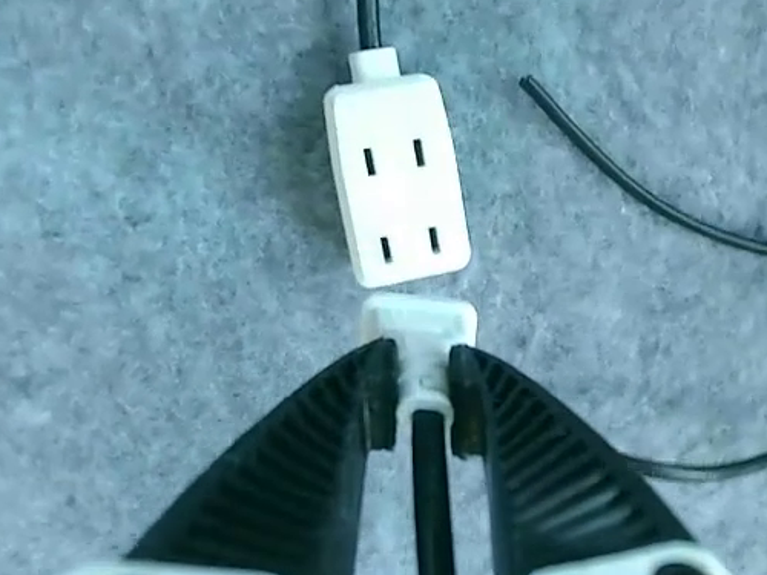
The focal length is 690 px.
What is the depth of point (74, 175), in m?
0.167
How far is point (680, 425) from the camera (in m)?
0.210
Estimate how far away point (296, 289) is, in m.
0.182
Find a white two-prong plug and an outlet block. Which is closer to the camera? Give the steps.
White two-prong plug: pixel (416, 327), depth ≈ 13.2 cm
Outlet block: pixel (398, 178), depth ≈ 16.4 cm
Comparison: 13.2 < 16.4
Closer to the camera: white two-prong plug
